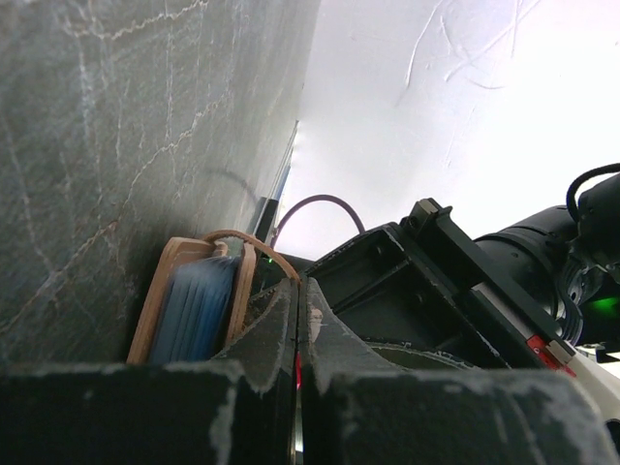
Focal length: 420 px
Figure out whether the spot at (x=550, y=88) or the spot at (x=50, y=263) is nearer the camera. the spot at (x=50, y=263)
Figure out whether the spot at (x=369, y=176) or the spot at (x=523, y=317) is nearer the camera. the spot at (x=523, y=317)
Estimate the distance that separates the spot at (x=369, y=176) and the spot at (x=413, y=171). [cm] about 6.6 centimeters
